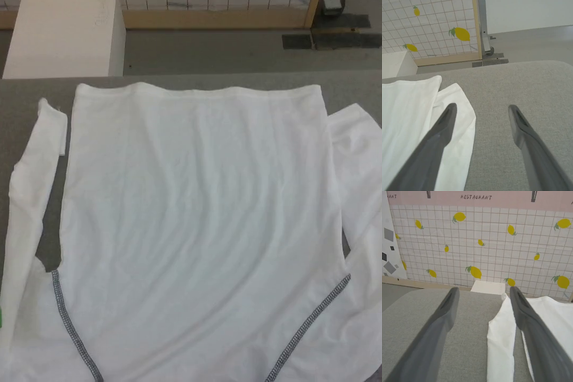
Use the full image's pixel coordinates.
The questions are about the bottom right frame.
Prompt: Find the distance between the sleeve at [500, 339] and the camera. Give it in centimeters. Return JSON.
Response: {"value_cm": 26.5}

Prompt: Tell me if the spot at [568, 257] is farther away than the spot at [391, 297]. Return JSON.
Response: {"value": false}

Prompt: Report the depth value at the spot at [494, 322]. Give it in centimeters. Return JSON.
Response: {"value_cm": 30.8}

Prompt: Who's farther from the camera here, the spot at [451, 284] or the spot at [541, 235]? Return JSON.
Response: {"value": "spot at [451, 284]"}

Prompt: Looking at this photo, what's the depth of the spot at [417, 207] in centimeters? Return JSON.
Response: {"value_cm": 78.8}

